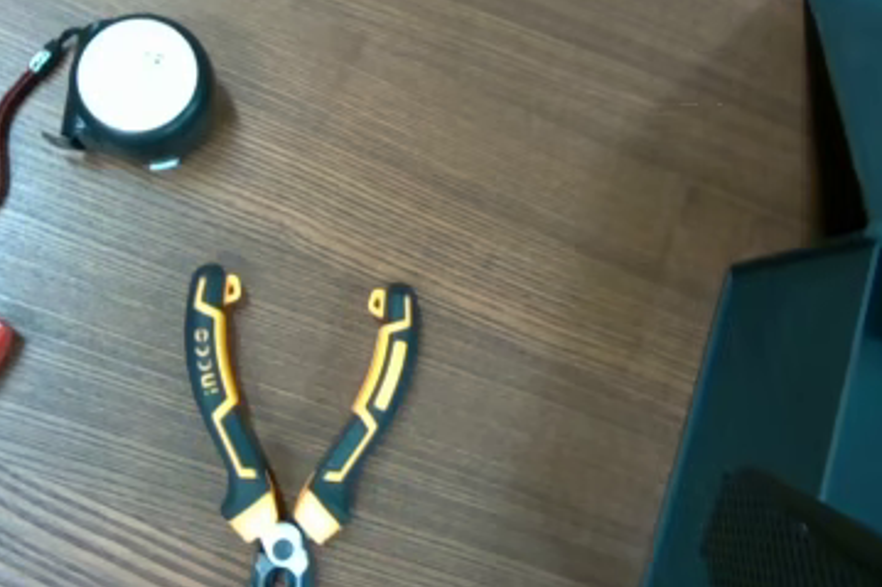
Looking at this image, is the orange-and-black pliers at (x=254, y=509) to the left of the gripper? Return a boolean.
True
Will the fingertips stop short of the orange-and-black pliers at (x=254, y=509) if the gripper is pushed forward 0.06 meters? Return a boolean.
True
